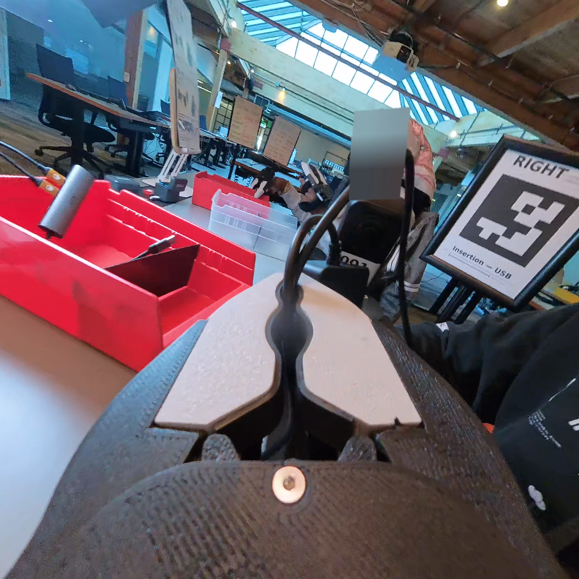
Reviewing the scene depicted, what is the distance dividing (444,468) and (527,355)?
37.9 cm

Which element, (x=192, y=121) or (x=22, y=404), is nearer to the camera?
(x=22, y=404)

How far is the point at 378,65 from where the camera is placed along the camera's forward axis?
13.658ft

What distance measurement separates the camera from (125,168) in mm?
3849

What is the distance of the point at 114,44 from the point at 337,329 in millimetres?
7127

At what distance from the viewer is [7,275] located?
286 mm

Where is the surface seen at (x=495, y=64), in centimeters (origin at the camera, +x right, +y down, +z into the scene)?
(311.6, -338.1, 422.4)

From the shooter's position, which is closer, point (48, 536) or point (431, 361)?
point (48, 536)

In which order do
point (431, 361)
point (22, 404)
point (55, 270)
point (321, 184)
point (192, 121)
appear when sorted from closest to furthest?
point (22, 404) < point (55, 270) < point (431, 361) < point (321, 184) < point (192, 121)

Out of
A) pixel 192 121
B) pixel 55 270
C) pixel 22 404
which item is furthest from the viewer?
pixel 192 121

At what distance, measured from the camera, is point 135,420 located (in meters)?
0.064

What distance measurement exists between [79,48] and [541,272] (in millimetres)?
6911

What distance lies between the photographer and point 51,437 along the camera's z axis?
0.686 feet

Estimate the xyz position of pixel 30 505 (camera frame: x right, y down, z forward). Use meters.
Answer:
(-0.163, 0.137, 0.173)

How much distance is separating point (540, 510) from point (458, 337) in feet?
0.657

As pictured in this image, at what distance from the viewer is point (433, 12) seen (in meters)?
3.933

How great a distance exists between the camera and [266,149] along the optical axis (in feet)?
7.876

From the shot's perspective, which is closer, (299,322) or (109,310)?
(299,322)

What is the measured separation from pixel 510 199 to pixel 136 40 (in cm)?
567.6

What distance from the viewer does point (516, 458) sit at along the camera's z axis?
0.268m

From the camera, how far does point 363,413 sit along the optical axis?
6.5 centimetres

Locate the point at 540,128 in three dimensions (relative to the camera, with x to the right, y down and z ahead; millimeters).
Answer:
(4067, -2591, 4510)

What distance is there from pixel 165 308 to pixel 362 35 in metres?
5.565
